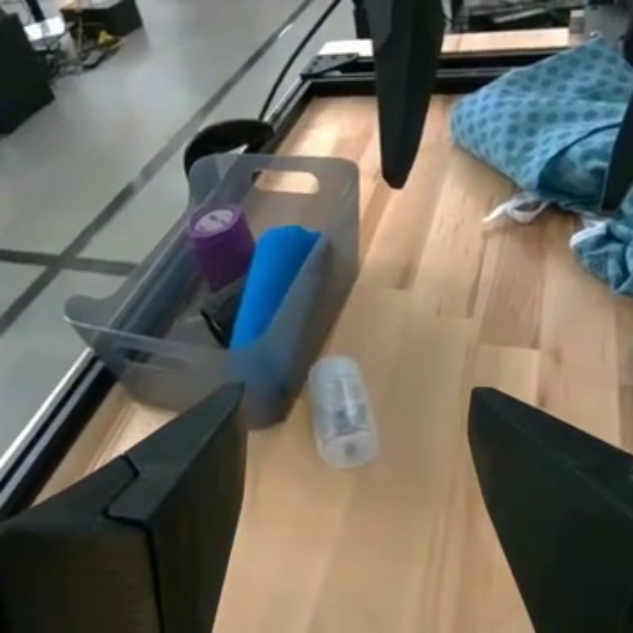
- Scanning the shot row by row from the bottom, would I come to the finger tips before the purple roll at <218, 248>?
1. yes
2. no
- 1
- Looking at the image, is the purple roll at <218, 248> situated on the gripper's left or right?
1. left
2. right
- 1
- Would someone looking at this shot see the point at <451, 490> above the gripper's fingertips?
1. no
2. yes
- 1
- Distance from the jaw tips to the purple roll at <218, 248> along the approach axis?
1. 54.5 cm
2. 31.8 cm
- 2
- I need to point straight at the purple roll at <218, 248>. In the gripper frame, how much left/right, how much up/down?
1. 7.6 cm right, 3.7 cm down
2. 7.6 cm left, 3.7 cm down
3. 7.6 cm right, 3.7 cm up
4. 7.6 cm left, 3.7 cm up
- 2
